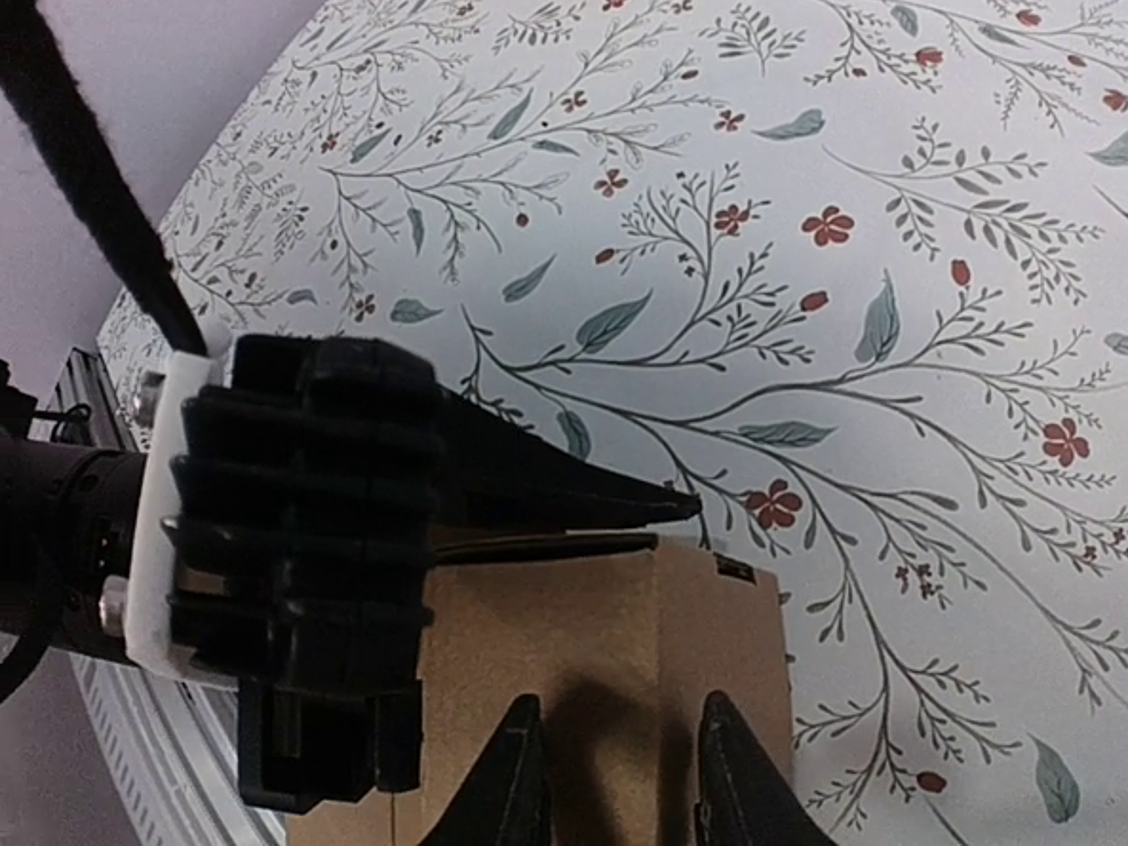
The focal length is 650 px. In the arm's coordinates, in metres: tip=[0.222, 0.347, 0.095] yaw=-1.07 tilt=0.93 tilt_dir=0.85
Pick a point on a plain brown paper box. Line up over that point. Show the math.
Plain brown paper box: pixel (622, 637)
Spot straight below the gripper: (619, 720)
Error right in the image ~ 0.003 m
Error up in the image ~ 0.013 m
Image right, in the arm's axes = (cos(yaw), sin(yaw)) = (cos(-1.07), sin(-1.07)) = (0.480, -0.877)
Image up, in the arm's axes = (-sin(yaw), cos(yaw)) = (0.877, 0.480)
Move = error right * image right + error up * image up = 0.003 * (0.480, -0.877) + 0.013 * (0.877, 0.480) = (0.013, 0.004) m
New position = tip + move = (0.222, 0.347) + (0.013, 0.004) = (0.235, 0.351) m
Distance to move = sqrt(0.013**2 + 0.004**2) = 0.014 m
Lined up before moving (within 0.02 m)? 0.014 < 0.02, so yes
